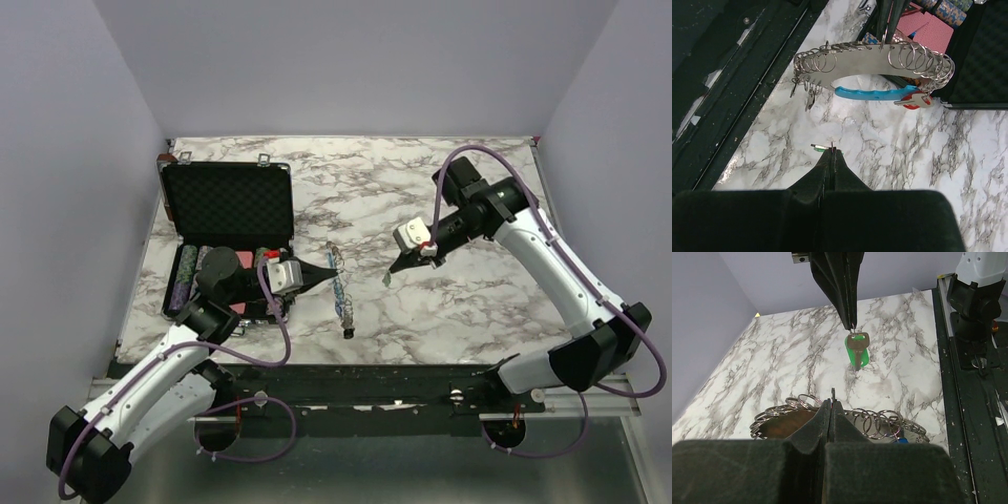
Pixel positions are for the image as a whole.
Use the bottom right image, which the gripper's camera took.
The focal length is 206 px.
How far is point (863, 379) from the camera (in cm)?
49.0
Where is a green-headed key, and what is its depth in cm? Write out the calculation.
Position in the image: (856, 353)
Endpoints: (847, 351), (867, 351)
Apparent span = 867 - 847 = 20 px
Physical span ≈ 2.2 cm
Distance = focal length * physical span / apparent span = 206 * 2.2 / 20 = 22.7 cm
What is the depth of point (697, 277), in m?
0.67
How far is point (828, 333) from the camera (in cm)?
65.4
